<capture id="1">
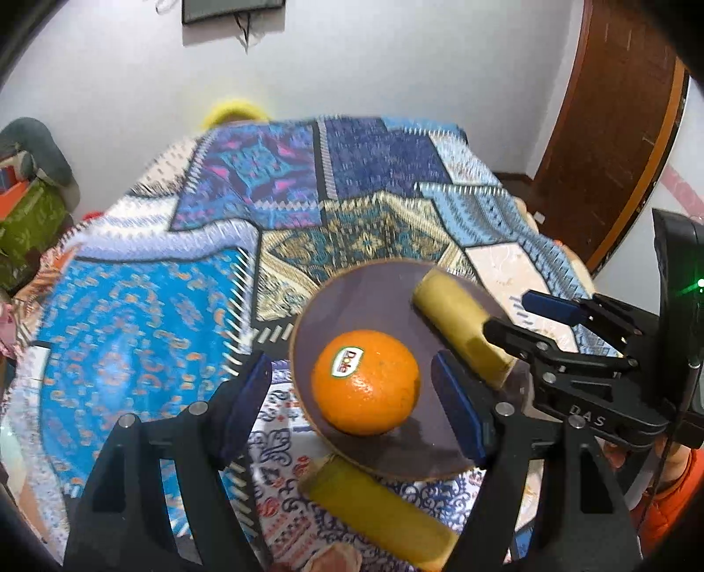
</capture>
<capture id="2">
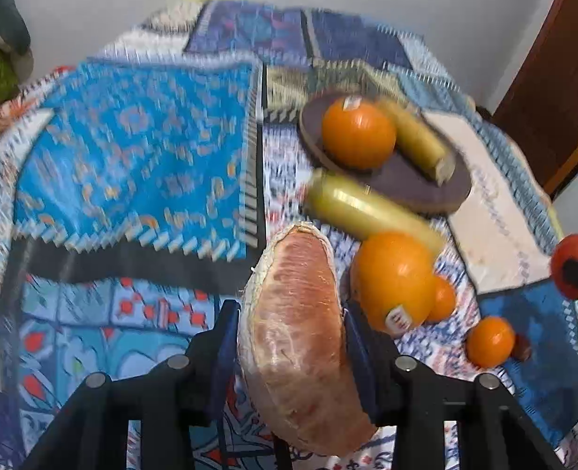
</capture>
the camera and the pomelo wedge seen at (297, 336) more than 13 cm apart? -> nope
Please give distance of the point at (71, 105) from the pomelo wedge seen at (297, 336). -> 29.4 cm
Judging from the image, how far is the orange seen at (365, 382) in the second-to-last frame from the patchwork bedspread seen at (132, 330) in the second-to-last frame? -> 20.1 cm
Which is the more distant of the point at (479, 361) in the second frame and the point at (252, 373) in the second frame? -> the point at (479, 361) in the second frame
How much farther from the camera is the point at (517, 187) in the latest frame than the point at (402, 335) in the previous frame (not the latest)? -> 10.0 cm
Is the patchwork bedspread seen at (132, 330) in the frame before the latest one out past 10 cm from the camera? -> yep
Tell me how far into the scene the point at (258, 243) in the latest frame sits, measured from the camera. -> 19.5 cm
